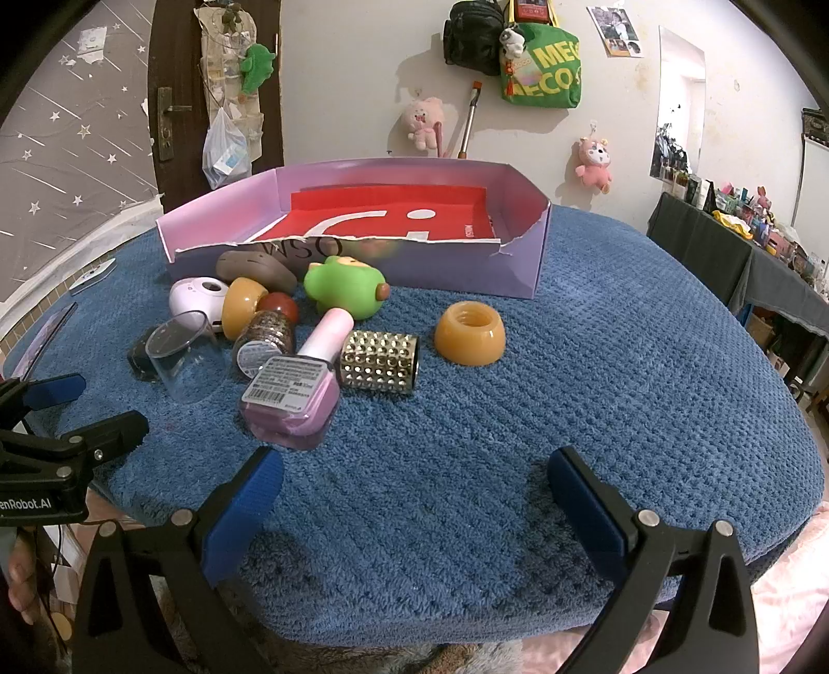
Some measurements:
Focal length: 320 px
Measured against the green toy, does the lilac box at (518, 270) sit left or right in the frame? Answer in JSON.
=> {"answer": "right"}
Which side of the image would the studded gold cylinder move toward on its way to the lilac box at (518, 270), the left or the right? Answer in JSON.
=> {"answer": "right"}
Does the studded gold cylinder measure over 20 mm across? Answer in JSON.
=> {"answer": true}
